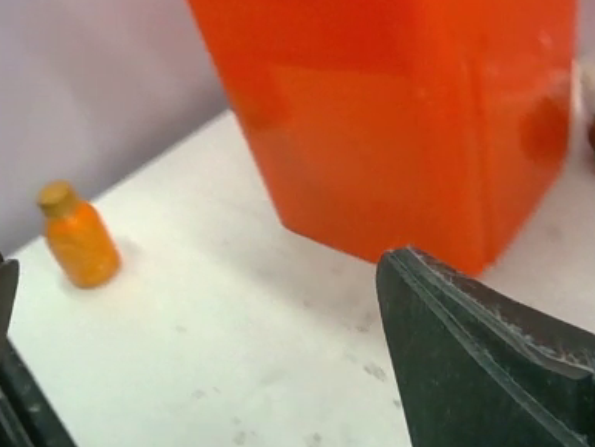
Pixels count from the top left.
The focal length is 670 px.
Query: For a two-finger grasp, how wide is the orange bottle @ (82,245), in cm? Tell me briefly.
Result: Around 6.2 centimetres across.
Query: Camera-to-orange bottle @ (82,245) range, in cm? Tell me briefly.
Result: It's roughly 71.6 centimetres from the lens.
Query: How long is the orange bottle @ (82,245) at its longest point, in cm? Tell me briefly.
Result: Probably 12.6 centimetres.
